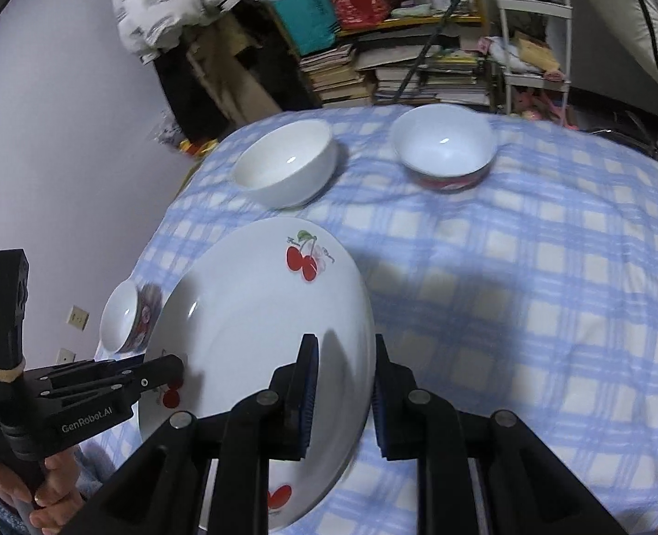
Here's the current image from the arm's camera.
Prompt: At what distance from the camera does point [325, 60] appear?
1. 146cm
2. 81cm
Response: 2

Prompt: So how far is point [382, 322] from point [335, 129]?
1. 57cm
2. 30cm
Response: 2

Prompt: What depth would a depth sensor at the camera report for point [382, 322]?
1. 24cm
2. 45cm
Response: 1

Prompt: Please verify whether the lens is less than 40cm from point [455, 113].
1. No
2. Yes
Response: 2

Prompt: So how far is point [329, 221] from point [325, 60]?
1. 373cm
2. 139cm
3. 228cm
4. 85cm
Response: 4

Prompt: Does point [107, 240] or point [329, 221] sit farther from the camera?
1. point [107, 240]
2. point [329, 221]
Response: 1

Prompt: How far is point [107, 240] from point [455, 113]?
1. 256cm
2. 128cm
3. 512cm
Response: 2

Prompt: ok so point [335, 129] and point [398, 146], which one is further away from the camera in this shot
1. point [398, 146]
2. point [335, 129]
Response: 2

